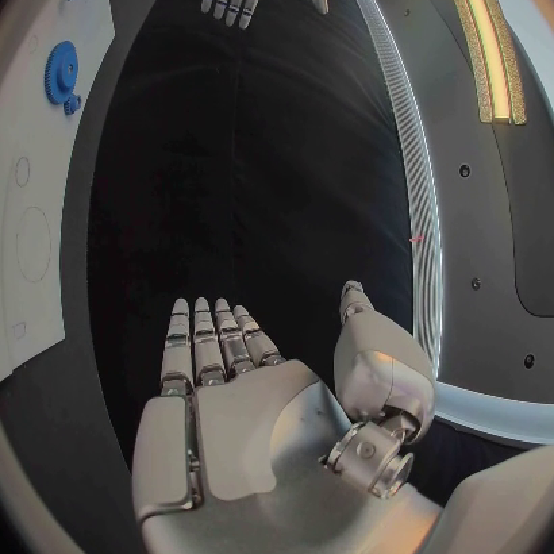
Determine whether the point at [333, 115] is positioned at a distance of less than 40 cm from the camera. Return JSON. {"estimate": false}
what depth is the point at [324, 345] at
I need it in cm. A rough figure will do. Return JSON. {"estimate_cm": 81}
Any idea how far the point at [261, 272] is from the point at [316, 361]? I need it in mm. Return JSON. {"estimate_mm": 406}
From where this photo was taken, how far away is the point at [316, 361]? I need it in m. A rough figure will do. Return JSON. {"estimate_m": 0.78}
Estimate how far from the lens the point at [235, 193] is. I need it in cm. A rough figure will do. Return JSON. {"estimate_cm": 64}
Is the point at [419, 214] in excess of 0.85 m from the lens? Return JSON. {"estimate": true}
